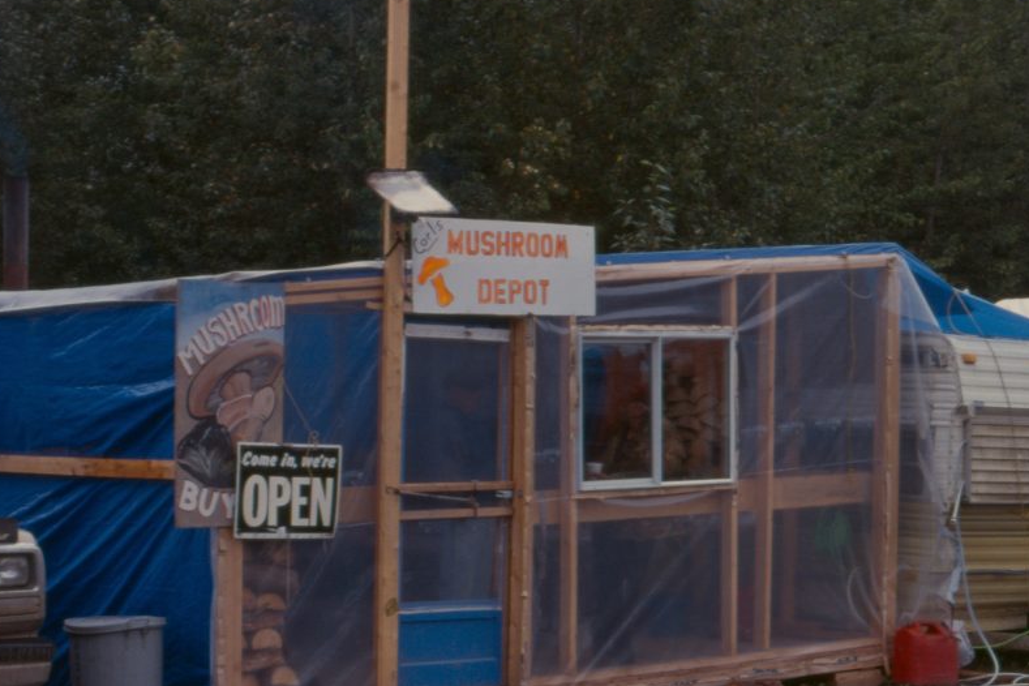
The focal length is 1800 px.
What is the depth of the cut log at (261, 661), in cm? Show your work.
Endpoints: (242, 665), (284, 658)
Actual span ≈ 24.5 cm
Apparent span = √((284 − 242)² + (665 − 658)²) = 43 px
Depth = focal length × actual span / apparent span = 1800 × 24.5 / 43 = 1025.6 cm
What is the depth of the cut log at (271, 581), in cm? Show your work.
Endpoints: (243, 581), (299, 582)
Actual span ≈ 32.7 cm
Apparent span = √((299 − 243)² + (582 − 581)²) = 56 px
Depth = focal length × actual span / apparent span = 1800 × 32.7 / 56 = 1051.1 cm
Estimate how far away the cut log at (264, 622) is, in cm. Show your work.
Endpoints: (242, 622), (286, 621)
Actual span ≈ 25.0 cm
Apparent span = √((286 − 242)² + (622 − 621)²) = 44 px
Depth = focal length × actual span / apparent span = 1800 × 25.0 / 44 = 1022.7 cm
